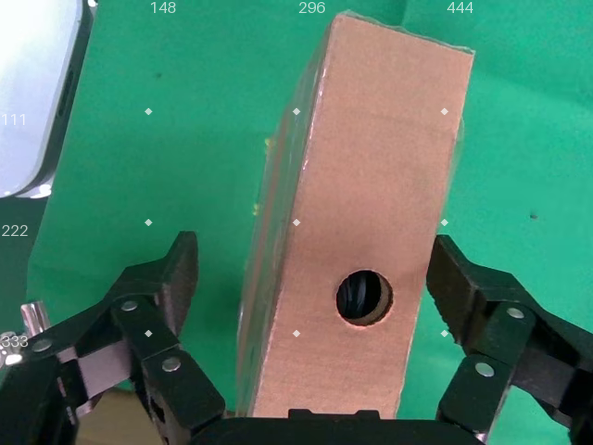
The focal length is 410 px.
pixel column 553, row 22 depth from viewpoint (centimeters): 37.3
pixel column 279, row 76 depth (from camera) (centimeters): 35.6
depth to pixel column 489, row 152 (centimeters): 37.3
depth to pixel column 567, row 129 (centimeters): 37.6
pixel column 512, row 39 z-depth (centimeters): 37.0
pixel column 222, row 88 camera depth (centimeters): 35.4
